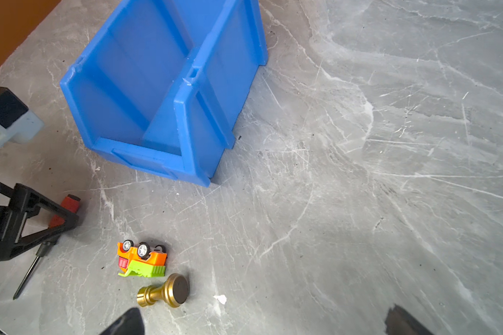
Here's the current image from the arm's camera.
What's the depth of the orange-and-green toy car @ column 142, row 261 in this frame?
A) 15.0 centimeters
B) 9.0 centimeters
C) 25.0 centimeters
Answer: C
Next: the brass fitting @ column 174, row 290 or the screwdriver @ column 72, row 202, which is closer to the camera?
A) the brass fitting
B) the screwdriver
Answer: A
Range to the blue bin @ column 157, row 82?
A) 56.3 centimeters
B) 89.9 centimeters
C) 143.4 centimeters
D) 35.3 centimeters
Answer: D
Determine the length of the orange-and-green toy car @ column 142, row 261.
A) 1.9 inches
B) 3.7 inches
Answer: A
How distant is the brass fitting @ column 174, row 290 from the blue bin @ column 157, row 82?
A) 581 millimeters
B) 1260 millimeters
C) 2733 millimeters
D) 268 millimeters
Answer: D
